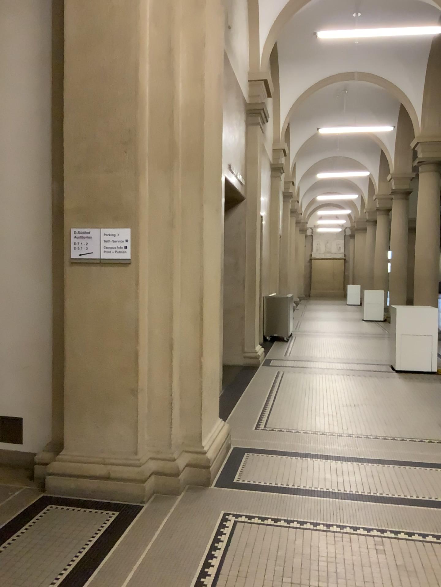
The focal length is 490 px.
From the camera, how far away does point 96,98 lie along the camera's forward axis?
3.28m

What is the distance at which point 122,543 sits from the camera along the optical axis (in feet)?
8.92

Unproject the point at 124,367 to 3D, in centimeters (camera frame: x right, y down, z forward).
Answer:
(-66, 51, 333)

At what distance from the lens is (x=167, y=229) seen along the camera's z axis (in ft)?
11.3

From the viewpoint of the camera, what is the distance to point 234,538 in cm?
280

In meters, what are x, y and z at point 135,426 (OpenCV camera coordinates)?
(-0.59, 0.92, 3.34)

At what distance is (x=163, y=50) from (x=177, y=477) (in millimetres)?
2969

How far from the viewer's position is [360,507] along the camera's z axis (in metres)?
3.18

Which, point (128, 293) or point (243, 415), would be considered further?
point (243, 415)

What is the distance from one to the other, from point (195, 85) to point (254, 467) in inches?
113

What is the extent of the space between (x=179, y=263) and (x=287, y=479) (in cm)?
176

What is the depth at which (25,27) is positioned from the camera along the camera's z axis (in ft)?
12.1

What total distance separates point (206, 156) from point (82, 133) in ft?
2.83

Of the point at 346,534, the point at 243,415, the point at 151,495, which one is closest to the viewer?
the point at 346,534

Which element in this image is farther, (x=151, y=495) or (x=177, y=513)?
(x=151, y=495)

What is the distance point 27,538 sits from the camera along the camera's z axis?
9.12 feet

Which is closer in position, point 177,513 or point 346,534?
point 346,534

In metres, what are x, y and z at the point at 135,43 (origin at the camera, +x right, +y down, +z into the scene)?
(-0.57, -1.65, 3.26)

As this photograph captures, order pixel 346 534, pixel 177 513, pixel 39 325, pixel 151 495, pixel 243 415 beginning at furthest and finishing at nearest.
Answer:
1. pixel 243 415
2. pixel 39 325
3. pixel 151 495
4. pixel 177 513
5. pixel 346 534

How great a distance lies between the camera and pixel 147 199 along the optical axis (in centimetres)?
332

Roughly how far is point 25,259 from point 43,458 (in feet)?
4.87

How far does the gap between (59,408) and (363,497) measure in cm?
223

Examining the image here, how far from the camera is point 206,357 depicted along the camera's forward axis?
360 centimetres
